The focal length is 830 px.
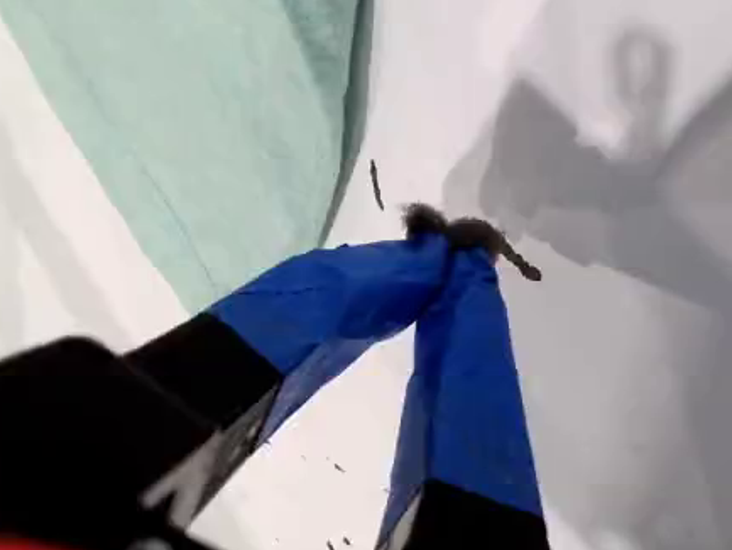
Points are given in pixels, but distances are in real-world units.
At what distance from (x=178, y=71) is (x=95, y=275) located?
11.9 centimetres

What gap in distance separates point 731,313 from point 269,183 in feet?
0.455

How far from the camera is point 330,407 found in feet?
0.823

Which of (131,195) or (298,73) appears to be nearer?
(298,73)

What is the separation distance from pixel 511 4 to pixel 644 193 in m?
0.048

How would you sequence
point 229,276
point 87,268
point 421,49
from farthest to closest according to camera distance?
point 87,268 > point 229,276 > point 421,49

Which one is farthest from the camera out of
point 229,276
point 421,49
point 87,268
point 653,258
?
point 87,268

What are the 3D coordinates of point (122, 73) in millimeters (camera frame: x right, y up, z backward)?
(-81, 67, -291)

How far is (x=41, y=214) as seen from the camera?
37.7cm

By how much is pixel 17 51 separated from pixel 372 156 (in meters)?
0.208

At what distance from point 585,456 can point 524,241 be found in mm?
50

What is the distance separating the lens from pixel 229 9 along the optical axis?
0.775 feet

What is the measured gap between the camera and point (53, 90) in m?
0.336

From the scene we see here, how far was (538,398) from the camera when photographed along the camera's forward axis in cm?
18.8

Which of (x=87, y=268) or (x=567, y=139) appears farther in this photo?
(x=87, y=268)

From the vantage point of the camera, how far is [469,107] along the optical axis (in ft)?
0.608

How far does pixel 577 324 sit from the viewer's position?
176 mm

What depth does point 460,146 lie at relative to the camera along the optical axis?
18.9 cm

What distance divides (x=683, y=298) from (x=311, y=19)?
0.381 feet

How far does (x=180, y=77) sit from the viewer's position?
0.264 metres

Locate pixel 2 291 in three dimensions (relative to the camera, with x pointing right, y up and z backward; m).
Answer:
(-0.183, -0.009, -0.438)

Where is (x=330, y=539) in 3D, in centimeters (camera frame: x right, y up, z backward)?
(-1.2, -8.6, -26.7)

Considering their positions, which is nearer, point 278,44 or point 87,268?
point 278,44
